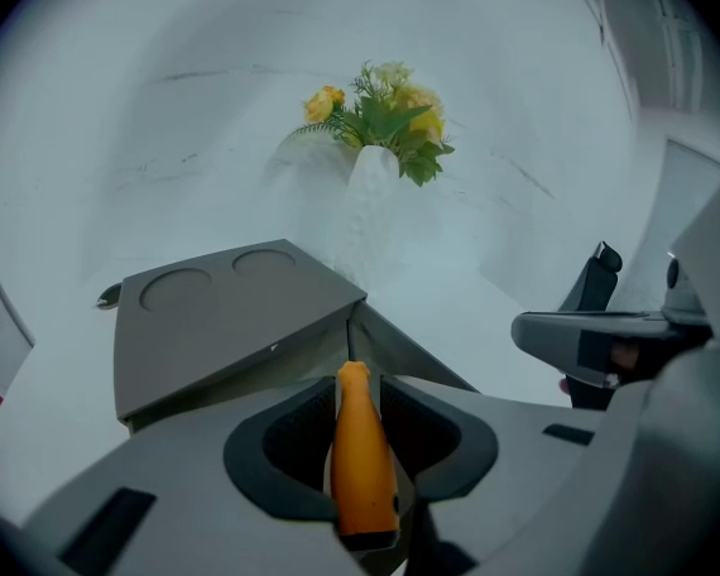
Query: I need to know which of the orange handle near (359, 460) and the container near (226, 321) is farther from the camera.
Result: The container
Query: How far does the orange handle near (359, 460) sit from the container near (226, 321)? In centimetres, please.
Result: 13 cm
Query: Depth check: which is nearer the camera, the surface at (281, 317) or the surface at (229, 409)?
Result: The surface at (229, 409)
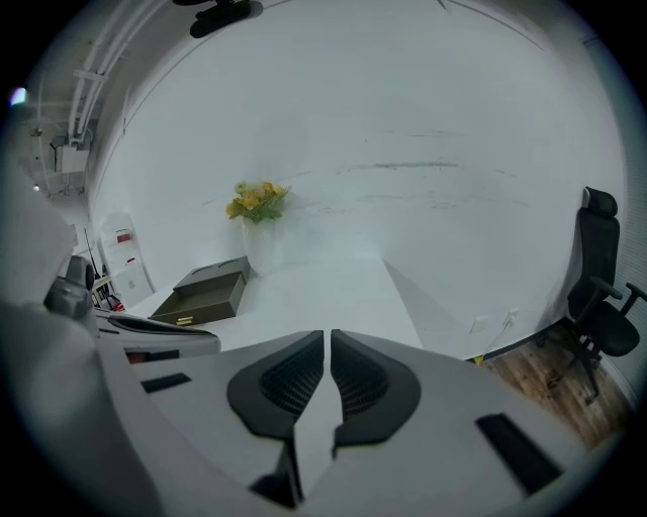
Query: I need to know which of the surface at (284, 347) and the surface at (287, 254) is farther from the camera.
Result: The surface at (287, 254)
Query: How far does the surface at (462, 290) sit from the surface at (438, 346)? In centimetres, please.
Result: 33 cm
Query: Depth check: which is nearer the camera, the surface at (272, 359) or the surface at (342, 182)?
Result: The surface at (272, 359)
